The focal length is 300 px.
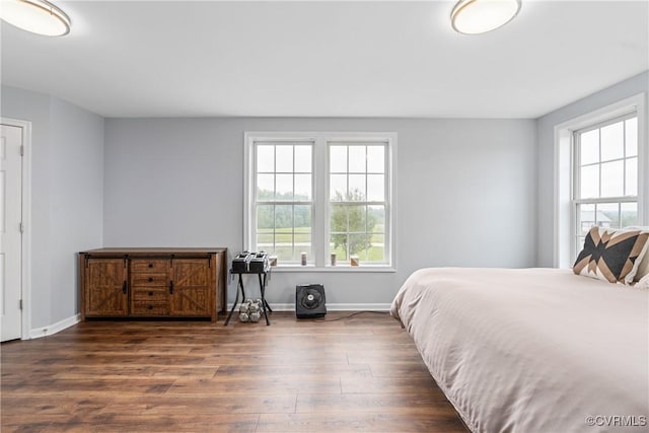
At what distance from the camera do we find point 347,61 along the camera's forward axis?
239 centimetres

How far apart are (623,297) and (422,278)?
42.0 inches

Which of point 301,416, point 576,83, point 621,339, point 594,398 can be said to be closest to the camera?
point 594,398

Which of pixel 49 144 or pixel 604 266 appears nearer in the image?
pixel 604 266

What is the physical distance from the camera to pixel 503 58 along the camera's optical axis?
235 cm

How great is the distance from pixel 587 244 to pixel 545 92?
1645 millimetres

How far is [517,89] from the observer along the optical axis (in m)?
2.94

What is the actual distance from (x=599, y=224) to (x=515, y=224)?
31.7 inches

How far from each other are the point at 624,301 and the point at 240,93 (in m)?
3.26

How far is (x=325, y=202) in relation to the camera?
12.7ft

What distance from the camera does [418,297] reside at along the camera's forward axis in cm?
211

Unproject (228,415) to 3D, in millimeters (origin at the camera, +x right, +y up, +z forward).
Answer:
(-577, -1196, 1812)

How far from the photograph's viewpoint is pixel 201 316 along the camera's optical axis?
3.45 meters

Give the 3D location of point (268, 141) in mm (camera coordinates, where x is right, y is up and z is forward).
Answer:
(-740, 986, 3955)

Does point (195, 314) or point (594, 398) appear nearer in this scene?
point (594, 398)

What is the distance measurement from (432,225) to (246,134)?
263cm

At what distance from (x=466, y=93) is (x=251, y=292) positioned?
130 inches

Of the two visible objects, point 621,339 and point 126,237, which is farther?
point 126,237

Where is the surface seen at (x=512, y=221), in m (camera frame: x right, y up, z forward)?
(2.40, -0.06, 3.84)

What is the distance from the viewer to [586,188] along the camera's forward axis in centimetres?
337

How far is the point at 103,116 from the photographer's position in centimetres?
377

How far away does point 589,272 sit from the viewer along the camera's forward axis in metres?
2.11

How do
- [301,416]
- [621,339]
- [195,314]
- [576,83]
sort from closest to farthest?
[621,339] → [301,416] → [576,83] → [195,314]
